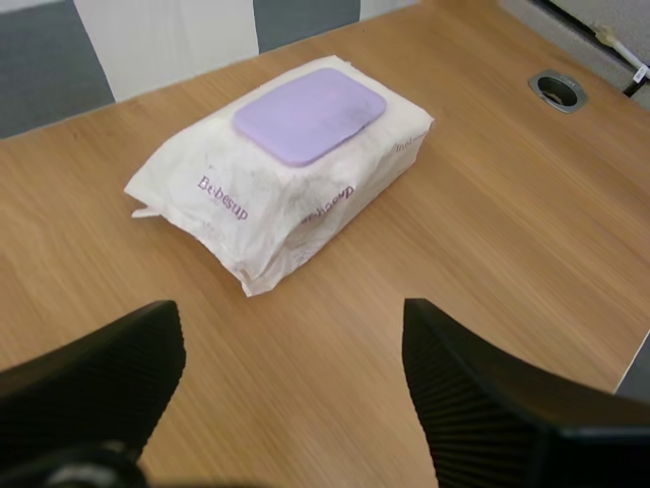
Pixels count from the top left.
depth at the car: car not visible
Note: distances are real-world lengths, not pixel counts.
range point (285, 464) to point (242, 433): 1.2 inches
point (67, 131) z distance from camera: 12.7 inches
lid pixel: (310, 114)
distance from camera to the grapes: grapes not found
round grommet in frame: yes
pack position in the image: (275, 203)
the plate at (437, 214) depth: no plate in this image
